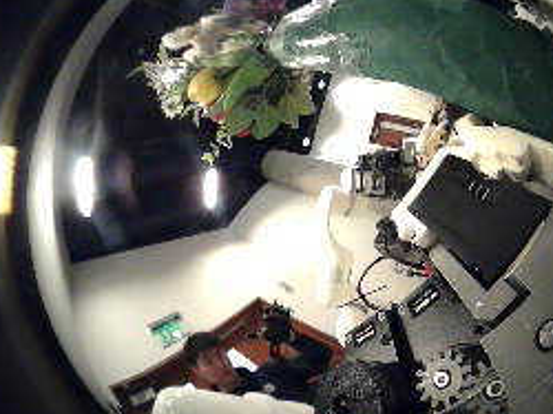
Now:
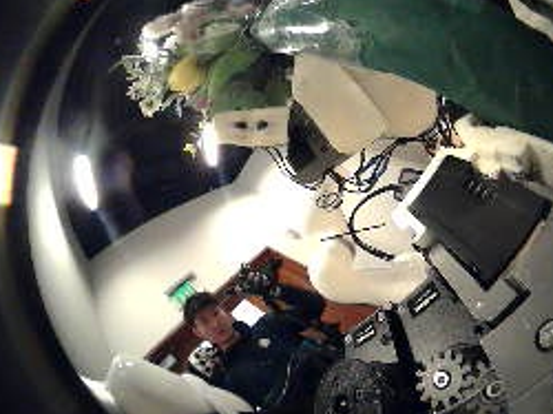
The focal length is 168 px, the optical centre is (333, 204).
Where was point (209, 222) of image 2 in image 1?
[200, 263]
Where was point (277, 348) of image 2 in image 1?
[282, 392]
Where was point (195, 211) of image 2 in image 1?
[185, 249]
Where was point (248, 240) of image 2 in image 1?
[239, 288]
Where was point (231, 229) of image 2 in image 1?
[222, 274]
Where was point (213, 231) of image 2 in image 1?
[203, 273]
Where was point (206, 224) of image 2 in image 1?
[197, 265]
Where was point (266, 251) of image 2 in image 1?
[257, 301]
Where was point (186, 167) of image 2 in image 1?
[184, 200]
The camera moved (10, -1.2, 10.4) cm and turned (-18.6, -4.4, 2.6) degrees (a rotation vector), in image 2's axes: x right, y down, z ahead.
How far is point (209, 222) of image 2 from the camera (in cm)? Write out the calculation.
In image 1: (200, 263)
Lens distortion: too large to triangulate
Depth by eye ≈ 184.9 cm
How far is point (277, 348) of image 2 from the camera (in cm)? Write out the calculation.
In image 1: (282, 392)
Lens distortion: too large to triangulate
Depth by eye ≈ 53.1 cm
